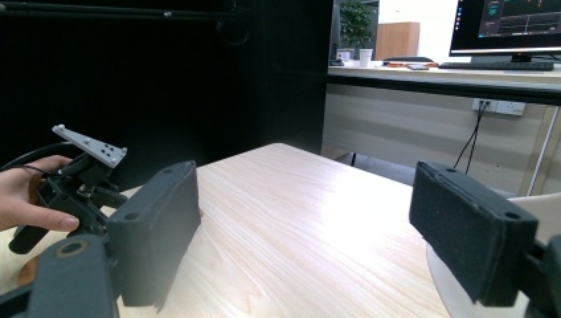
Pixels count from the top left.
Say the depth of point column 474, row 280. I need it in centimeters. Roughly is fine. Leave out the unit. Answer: 7
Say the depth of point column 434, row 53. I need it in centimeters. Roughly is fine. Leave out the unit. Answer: 366
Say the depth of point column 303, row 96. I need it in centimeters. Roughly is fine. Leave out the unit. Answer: 146
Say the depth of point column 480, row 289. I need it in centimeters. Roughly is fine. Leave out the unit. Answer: 7
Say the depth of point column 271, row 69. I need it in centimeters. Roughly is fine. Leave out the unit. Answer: 154
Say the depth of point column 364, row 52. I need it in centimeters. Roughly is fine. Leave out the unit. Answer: 170
